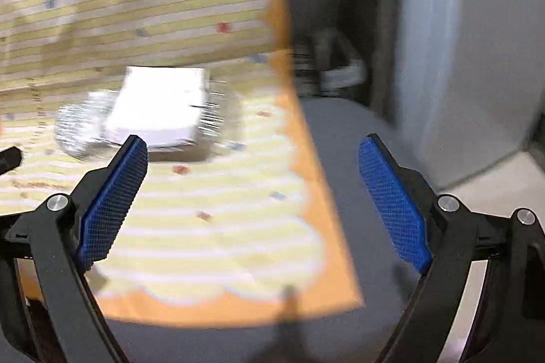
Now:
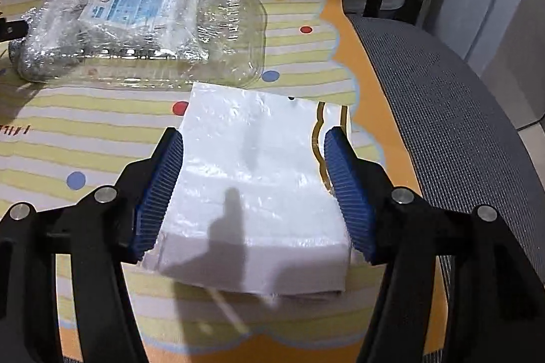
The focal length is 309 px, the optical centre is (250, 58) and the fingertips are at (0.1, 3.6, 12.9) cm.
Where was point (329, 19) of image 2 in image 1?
[279, 105]
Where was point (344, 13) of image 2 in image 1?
[291, 99]
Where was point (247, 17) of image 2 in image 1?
[225, 109]
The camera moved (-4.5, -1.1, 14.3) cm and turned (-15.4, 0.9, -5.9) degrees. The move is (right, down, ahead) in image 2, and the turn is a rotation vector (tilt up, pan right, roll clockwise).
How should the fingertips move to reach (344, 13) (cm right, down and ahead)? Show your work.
Same point in image 1: (291, 99)
Lens distortion: small
Corrected for the turn = (291, 99) rotated by (15.4, -0.9, 5.9) degrees = (286, 19)
Shift in x = 286 - 344 = -58 px
Pixels from centre = 286 - 250 = 36 px
Depth = (focal length * move right - pixels from centre * move ahead) / shift = (309 * (-4.5) - 36 * 14.3) / (-58) = (-1390.5 - 514.8) / (-58) = -1905.3 / (-58) = 32.9 cm
Right of the camera ~ 10.3 cm
Down from the camera ~ -4.9 cm
From the fingertips = (right, down, depth) - fingertips = (10.3, -4.9, 32.9) - (0.1, 3.6, 12.9) = (10.2, -8.5, 20.0) cm
If I closed now, would that point be between the fingertips? no
